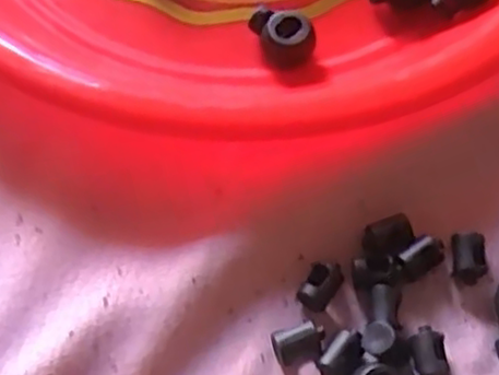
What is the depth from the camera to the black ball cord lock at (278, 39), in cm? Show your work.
Edge pixels: (250, 30), (315, 30)
Real size parallel to the image plane: about 2.2 cm
Size in the image = 315 - 250 = 65 px
Focal length: about 750 px
Depth = focal length * real size / size in the image = 750 * 2.2 / 65 = 25.4 cm
